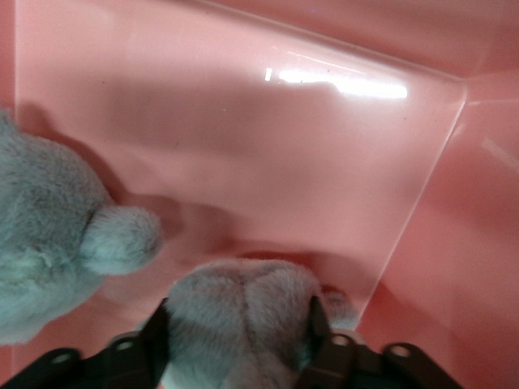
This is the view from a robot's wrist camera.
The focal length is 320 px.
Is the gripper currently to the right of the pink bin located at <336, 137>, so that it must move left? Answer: no
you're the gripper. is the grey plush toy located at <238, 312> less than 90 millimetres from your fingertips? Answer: yes
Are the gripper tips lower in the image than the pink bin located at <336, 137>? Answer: yes
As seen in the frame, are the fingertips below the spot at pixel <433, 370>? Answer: no
